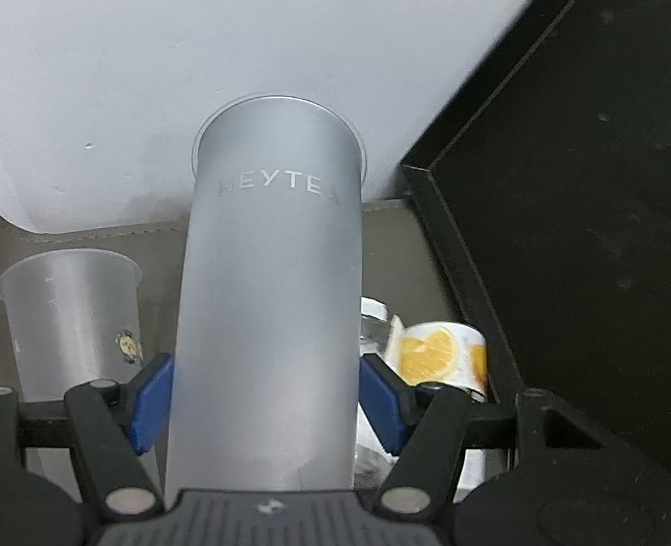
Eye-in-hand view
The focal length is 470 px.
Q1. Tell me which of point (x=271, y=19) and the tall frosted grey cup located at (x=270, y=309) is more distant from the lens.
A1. point (x=271, y=19)

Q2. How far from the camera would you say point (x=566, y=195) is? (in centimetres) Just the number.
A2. 31

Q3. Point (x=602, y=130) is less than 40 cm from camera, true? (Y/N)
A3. Y

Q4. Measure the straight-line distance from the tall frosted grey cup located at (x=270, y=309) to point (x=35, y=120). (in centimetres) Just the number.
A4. 23

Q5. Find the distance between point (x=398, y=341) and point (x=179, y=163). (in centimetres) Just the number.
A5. 20

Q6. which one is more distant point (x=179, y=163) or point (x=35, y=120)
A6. point (x=179, y=163)

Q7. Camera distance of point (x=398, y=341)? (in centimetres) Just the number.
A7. 28

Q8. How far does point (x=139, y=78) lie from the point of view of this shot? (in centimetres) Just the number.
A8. 25

